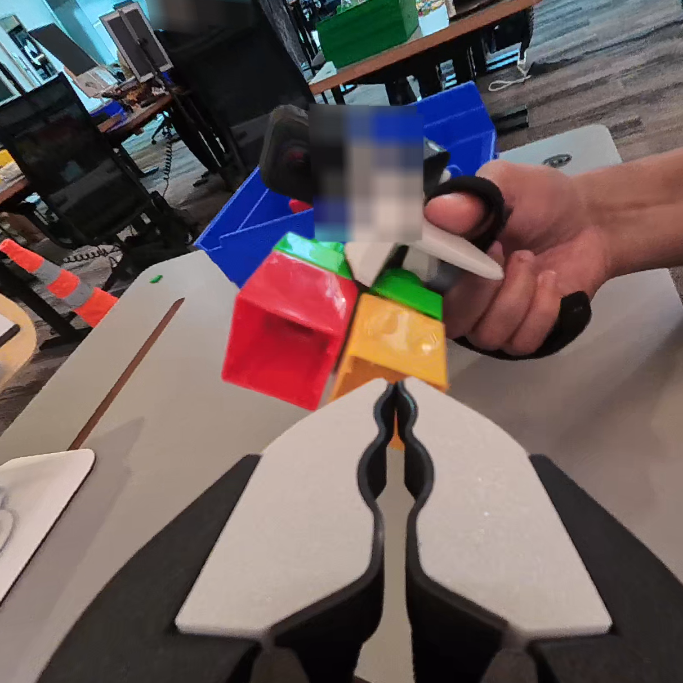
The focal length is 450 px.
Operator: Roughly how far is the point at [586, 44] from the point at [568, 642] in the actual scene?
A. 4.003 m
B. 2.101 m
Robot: A
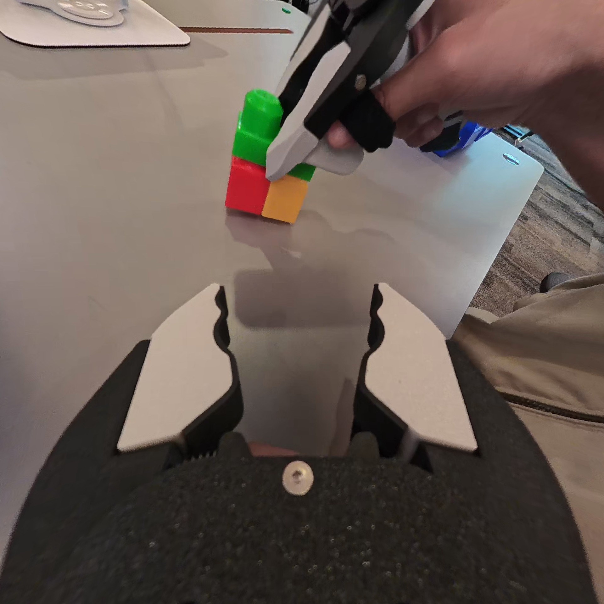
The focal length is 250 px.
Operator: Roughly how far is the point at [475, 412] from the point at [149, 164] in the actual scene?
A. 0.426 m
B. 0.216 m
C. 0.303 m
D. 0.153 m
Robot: C
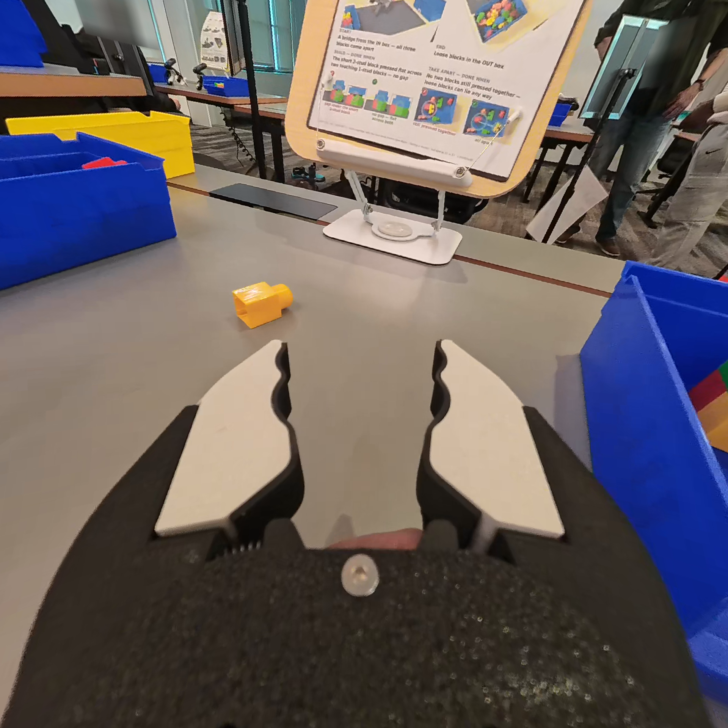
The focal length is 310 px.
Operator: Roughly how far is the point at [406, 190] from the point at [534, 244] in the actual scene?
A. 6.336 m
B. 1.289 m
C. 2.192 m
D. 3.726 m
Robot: B
